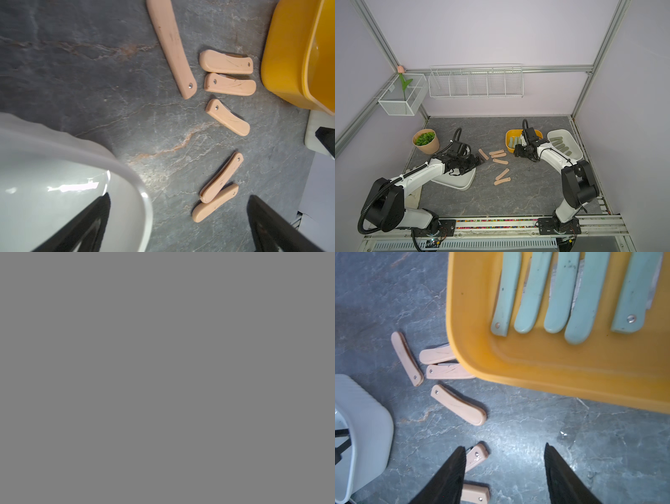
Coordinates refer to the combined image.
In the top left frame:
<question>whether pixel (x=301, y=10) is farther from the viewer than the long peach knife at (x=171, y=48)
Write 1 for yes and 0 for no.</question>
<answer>1</answer>
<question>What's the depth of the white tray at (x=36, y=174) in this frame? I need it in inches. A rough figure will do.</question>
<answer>I'd estimate 5 inches.</answer>
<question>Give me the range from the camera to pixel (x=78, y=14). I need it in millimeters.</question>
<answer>Close to 108 millimeters.</answer>
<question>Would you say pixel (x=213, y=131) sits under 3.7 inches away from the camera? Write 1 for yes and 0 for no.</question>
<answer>0</answer>
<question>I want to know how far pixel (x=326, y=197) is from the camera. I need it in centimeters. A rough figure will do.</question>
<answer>About 51 centimeters from the camera.</answer>
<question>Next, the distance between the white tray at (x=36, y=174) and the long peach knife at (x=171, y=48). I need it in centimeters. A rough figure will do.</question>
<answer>~15 centimeters</answer>
